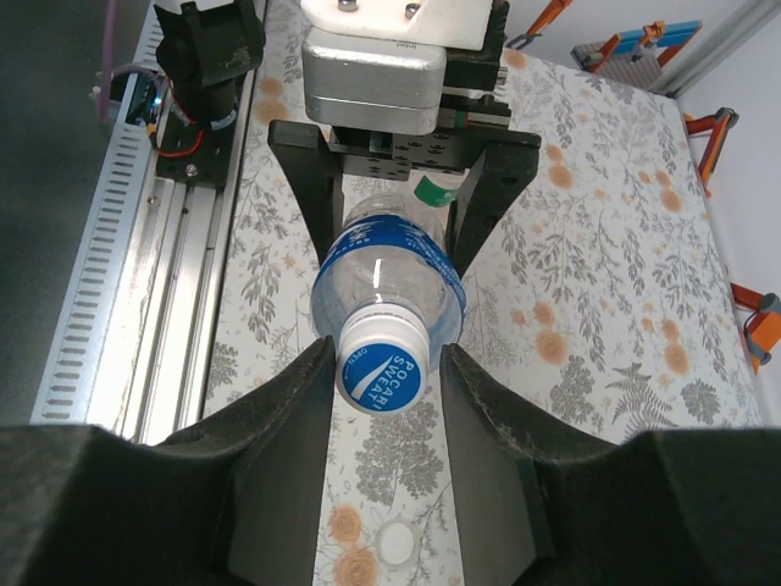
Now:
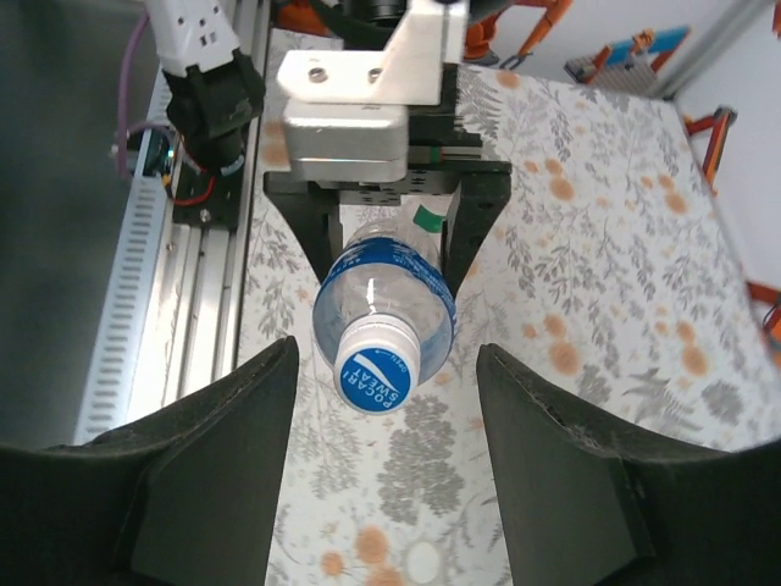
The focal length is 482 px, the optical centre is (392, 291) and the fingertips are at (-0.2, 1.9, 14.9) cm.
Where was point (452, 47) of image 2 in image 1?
out of view
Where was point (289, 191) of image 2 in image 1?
[297, 144]
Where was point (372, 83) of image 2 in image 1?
[409, 19]
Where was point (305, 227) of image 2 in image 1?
[308, 189]
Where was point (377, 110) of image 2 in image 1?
[412, 49]
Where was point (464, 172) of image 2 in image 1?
[490, 141]
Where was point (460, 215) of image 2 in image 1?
[479, 190]
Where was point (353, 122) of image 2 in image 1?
[385, 59]
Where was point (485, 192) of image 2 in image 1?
[510, 165]
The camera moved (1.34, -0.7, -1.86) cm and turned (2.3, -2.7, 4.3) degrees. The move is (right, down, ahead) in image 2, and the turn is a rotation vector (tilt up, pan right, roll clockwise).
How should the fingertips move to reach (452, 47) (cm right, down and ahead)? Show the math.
In image 1: out of view, so can't triangulate
Estimated depth ≈ 14.3 cm
Right of the camera = (x - centre x) · depth / focal length = (452 - 392) · 14.3 / 482 = 1.8 cm
Down from the camera = (y - centre y) · depth / focal length = (47 - 291) · 14.3 / 482 = -7.2 cm
Offset = (right, down, depth) - fingertips = (1.8, -7.2, 14.3) - (-0.2, 1.9, 14.9) = (2.0, -9.1, -0.6) cm
Would closing now pinch that exact spot? no
